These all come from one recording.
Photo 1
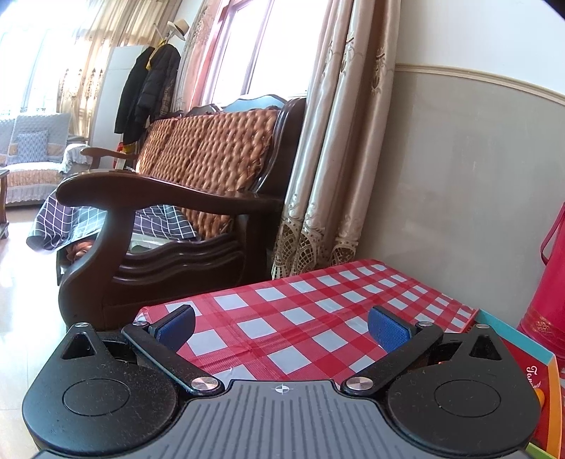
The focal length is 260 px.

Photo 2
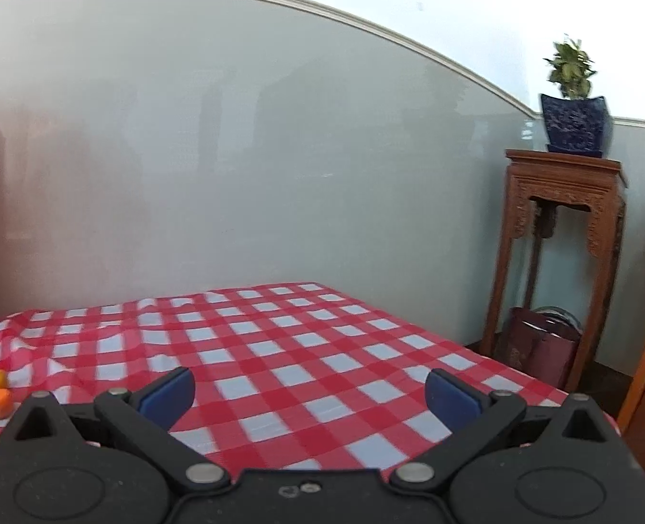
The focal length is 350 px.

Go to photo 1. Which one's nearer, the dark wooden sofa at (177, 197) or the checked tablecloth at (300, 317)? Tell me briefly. Closer: the checked tablecloth
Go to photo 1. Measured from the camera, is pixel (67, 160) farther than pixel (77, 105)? No.
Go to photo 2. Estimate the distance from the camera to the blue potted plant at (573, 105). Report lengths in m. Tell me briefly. Approximately 0.680 m.
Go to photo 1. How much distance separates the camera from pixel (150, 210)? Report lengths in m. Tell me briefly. Its depth is about 0.918 m.
